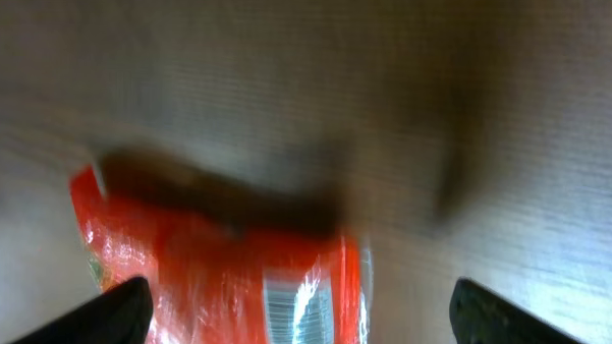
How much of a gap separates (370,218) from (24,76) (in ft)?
0.61

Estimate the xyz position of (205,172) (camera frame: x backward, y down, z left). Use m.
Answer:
(-0.142, 0.000, 0.044)

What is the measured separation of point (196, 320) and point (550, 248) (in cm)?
13.3

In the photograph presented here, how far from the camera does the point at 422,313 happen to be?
0.13 meters

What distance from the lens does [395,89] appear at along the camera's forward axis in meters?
0.10

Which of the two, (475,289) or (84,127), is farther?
(84,127)

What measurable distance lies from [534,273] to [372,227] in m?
0.05

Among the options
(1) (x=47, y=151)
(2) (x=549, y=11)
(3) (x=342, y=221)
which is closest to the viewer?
(2) (x=549, y=11)

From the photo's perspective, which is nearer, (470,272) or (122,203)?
(470,272)

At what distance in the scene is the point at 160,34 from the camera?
0.409ft

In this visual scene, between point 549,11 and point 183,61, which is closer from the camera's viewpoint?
point 549,11

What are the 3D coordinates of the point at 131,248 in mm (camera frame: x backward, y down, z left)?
(-150, 35, 80)

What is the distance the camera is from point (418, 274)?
0.400 feet

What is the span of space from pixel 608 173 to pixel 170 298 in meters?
0.16

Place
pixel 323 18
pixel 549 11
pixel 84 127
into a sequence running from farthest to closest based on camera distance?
pixel 84 127, pixel 323 18, pixel 549 11

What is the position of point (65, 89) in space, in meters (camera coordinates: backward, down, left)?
(-0.157, -0.040, 0.117)

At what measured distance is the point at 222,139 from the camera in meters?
0.13

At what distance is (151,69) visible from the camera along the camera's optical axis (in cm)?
13.3

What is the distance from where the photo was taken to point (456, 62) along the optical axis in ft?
0.30

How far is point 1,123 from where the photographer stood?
0.19 meters

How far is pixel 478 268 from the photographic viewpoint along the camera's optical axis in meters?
0.11

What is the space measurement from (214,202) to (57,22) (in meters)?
0.10

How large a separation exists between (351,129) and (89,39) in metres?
0.12
